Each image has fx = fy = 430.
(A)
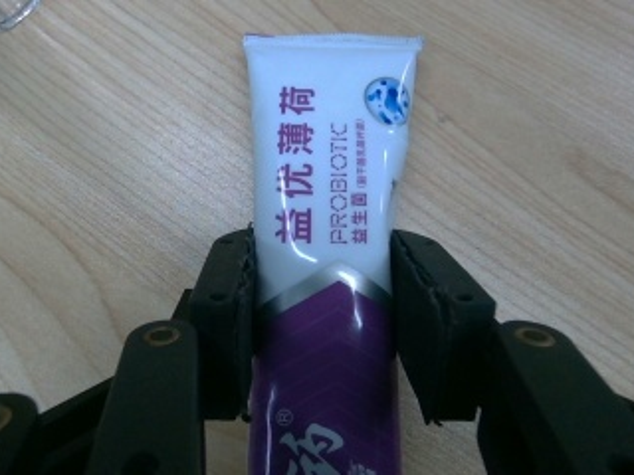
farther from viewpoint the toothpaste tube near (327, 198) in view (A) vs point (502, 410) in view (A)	toothpaste tube near (327, 198) in view (A)
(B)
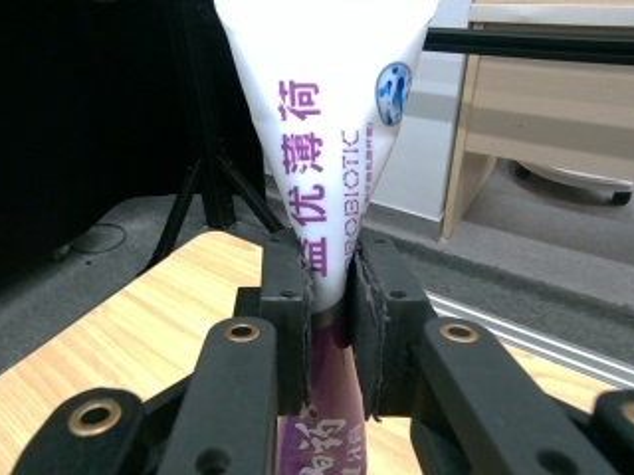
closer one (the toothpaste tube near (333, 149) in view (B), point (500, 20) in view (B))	toothpaste tube near (333, 149) in view (B)
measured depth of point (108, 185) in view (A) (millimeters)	112
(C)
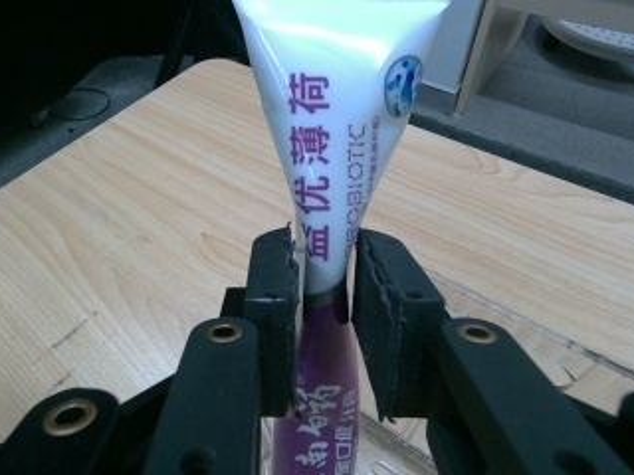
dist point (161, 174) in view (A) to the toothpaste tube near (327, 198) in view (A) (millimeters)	49
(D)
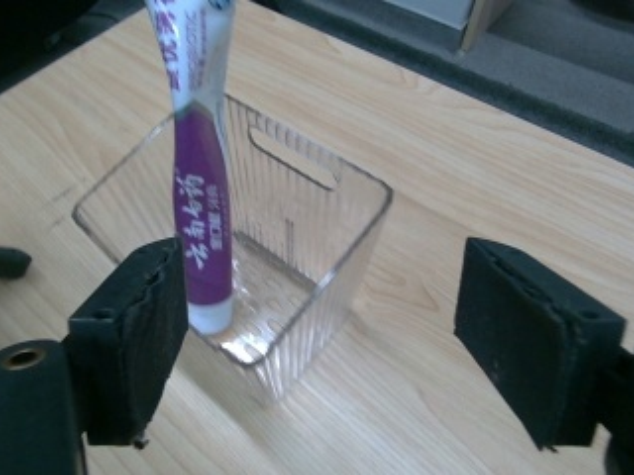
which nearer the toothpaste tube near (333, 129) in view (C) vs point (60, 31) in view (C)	toothpaste tube near (333, 129) in view (C)
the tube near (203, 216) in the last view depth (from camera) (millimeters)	205
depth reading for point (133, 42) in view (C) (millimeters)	1466
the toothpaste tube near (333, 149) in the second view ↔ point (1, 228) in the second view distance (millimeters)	1515
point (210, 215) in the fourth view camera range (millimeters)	206
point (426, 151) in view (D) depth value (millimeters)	343
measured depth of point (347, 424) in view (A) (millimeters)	75
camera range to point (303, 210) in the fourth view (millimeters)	225
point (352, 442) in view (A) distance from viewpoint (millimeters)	75
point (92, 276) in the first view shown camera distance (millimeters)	109
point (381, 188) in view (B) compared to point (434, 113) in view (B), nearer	point (434, 113) in view (B)
